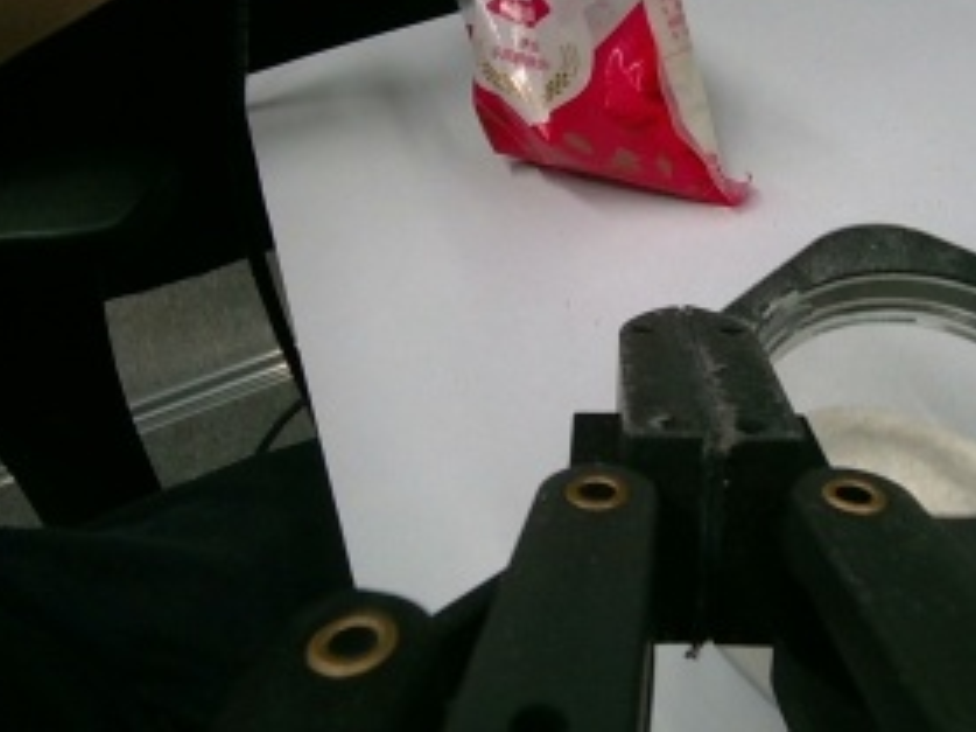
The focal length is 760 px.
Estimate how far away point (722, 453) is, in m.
0.078
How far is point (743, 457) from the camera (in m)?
0.078
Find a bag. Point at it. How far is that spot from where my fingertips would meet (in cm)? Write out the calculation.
Where the fingertips would meet: pixel (663, 369), depth ≈ 11.2 cm
Bag: pixel (585, 89), depth ≈ 29.5 cm
Forward = object depth - fingertip depth = 29.5 - 11.2 = 18.3 cm
Right of the fingertips ≈ -1.5 cm
Down from the fingertips ≈ -9.5 cm
Total distance = sqrt(forward^2 + right^2 + down^2) = sqrt(18.3^2 + (-1.5)^2 + (-9.5)^2) = 20.7 cm
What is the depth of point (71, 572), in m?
0.308
